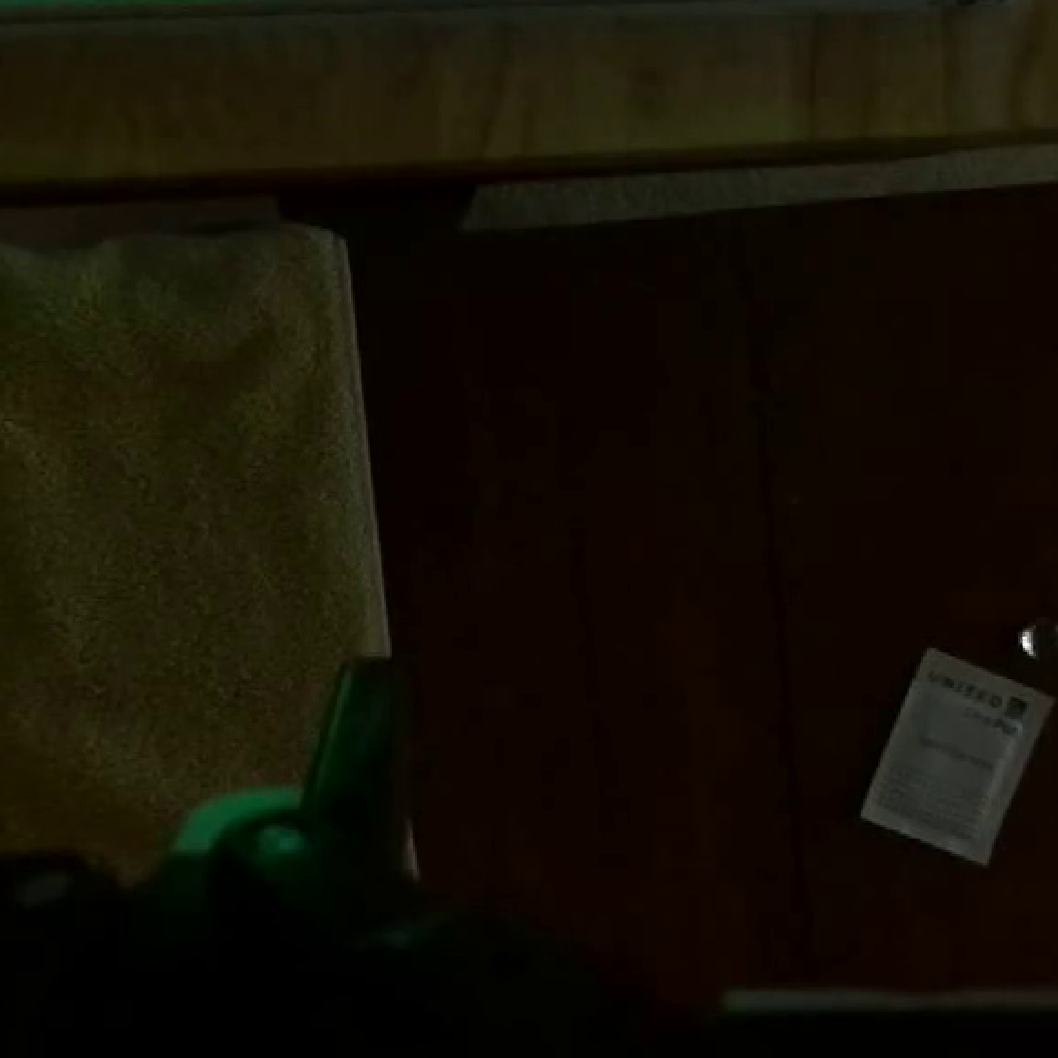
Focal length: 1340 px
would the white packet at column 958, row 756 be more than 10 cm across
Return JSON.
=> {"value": false}
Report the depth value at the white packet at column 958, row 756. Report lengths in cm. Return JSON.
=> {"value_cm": 55.9}
